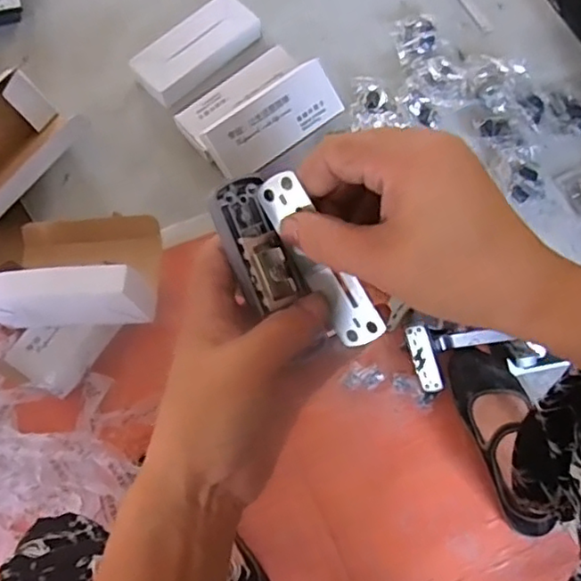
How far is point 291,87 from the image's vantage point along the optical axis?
3.191 feet

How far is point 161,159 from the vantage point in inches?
41.05

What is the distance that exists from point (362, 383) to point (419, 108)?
0.478 metres

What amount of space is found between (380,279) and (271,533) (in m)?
0.600

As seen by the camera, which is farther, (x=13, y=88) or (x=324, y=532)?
(x=13, y=88)

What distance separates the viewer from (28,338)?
33.83 inches

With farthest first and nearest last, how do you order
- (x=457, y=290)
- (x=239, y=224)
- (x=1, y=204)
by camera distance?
(x=1, y=204)
(x=239, y=224)
(x=457, y=290)

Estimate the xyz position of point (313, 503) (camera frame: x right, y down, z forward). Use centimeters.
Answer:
(3.1, 28.1, 78.5)

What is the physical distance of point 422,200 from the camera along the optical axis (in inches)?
9.89

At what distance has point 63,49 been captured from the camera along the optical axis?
1092 mm

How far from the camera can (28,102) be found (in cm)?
100.9

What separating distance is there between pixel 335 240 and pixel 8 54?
1071 millimetres

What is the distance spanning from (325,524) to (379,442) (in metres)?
0.129

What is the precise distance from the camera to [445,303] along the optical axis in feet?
0.853

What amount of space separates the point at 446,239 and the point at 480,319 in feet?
0.125

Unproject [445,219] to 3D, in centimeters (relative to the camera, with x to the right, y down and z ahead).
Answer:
(6.5, -2.9, 25.2)

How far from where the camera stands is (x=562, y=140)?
3.308 ft

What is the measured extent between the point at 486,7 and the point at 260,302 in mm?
1048

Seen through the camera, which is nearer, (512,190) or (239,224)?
(239,224)

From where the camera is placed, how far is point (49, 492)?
0.738m

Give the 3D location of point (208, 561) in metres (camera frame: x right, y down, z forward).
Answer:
(-0.037, 0.124, 0.274)

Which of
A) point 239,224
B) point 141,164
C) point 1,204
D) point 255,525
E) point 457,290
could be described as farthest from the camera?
point 141,164

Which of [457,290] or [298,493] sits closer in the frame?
[457,290]
